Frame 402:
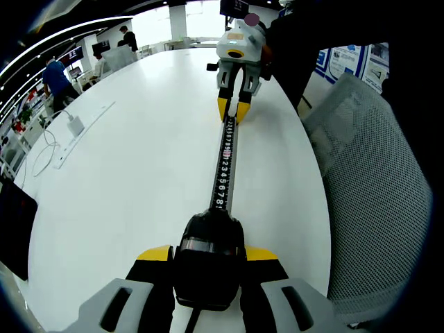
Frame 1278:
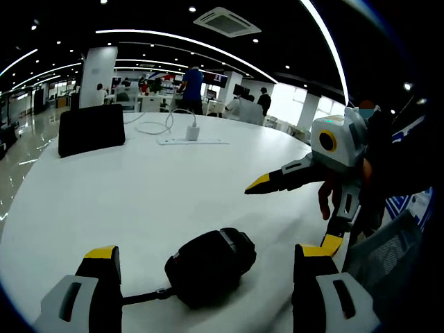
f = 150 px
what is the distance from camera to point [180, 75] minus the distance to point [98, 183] 527.0cm
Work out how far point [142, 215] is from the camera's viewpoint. 20.7cm
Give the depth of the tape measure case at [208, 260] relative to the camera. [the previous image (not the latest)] 7.1cm
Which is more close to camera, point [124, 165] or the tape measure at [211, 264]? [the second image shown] the tape measure at [211, 264]
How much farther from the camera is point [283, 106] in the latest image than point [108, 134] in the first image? 476.7cm
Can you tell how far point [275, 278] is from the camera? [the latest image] 15.8cm
